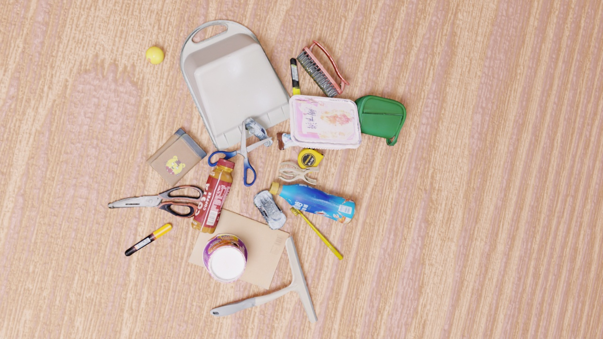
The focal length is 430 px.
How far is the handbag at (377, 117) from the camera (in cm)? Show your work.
Opposite edges: (358, 116), (406, 116)
True span parallel to the image plane ≈ 12.1 cm
Apparent span = 406 - 358 = 48 px
Distance = focal length × true span / apparent span = 430 × 12.1 / 48 = 108.4 cm
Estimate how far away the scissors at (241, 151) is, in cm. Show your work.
Opposite edges: (270, 137), (244, 185)
True span parallel to the image plane ≈ 12.9 cm
Apparent span = √((270 - 244)² + (185 - 137)²) = 55 px
Distance = focal length × true span / apparent span = 430 × 12.9 / 55 = 100.9 cm
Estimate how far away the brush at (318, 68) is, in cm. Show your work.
Opposite edges: (304, 46), (342, 92)
True span parallel to the image plane ≈ 14.7 cm
Apparent span = √((342 - 304)² + (92 - 46)²) = 60 px
Distance = focal length × true span / apparent span = 430 × 14.7 / 60 = 105.3 cm
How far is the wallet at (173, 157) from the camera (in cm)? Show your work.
Opposite edges: (159, 174), (194, 140)
True span parallel to the image plane ≈ 11.5 cm
Apparent span = √((194 - 159)² + (174 - 140)²) = 49 px
Distance = focal length × true span / apparent span = 430 × 11.5 / 49 = 100.9 cm
